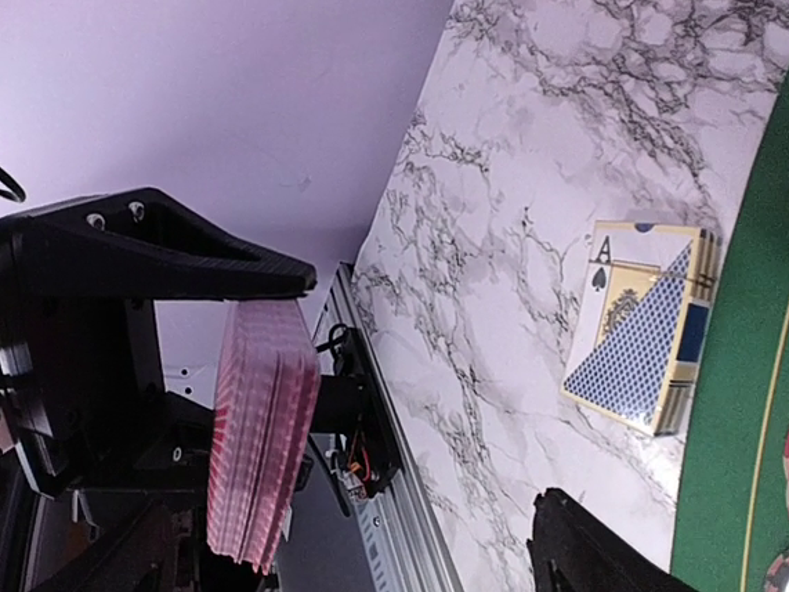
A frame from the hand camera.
How far off is the deck from the hand's fingertips? Tell me briefly. The deck is 3.0 centimetres away.
